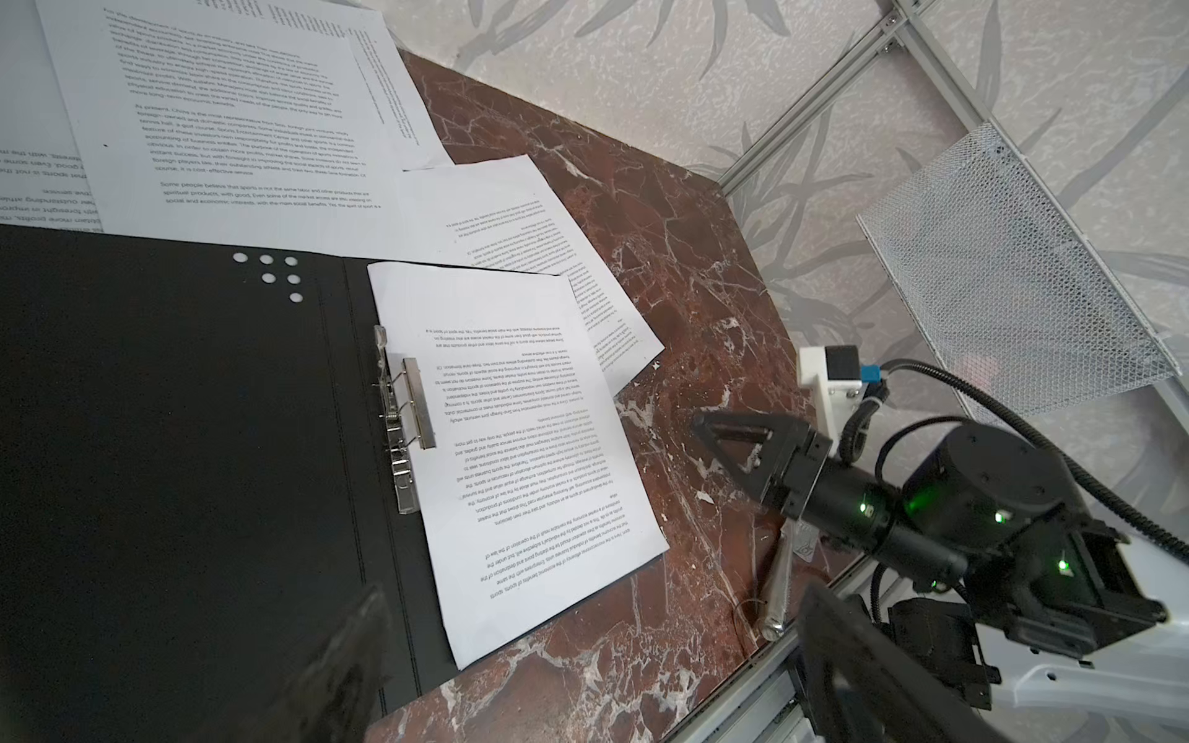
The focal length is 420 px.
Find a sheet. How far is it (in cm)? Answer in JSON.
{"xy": [530, 491], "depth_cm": 35.5}
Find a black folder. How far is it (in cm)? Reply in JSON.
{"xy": [200, 519], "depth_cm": 23.2}
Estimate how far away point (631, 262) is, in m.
0.586
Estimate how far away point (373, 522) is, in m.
0.280
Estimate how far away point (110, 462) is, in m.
0.220
